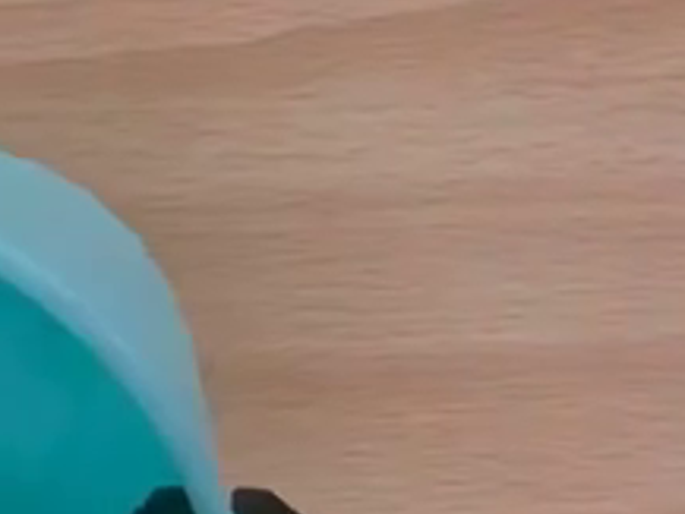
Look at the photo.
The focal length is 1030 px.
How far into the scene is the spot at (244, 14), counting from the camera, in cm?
It's about 18.3 cm away.
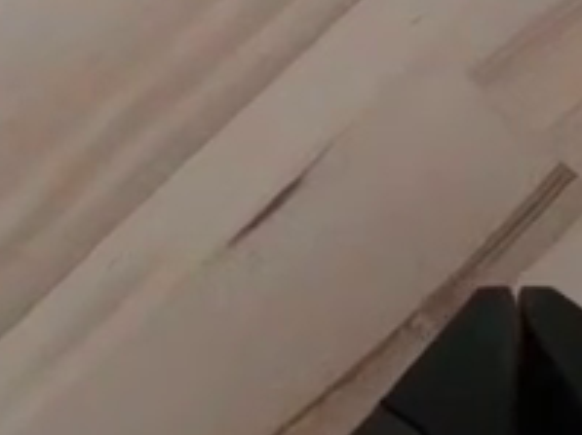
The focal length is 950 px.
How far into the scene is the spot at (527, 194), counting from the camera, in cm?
It's about 18.8 cm away.
